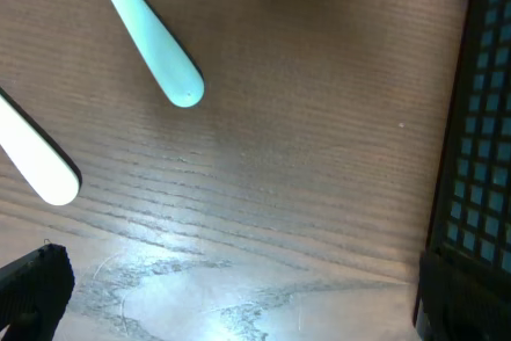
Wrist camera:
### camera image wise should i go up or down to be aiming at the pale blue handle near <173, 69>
Up

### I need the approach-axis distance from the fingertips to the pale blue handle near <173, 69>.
138 mm

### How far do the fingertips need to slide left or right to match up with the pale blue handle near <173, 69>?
Left by 38 mm

